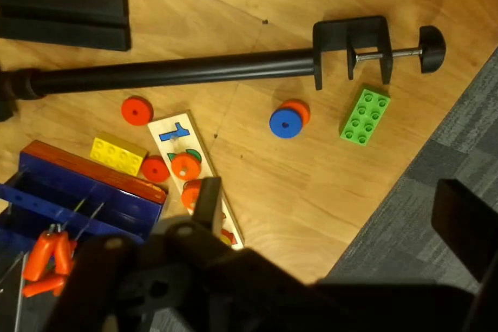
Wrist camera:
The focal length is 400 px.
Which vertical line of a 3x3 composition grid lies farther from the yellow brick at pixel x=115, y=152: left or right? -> right
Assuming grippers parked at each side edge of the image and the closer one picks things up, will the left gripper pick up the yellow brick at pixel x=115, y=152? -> yes
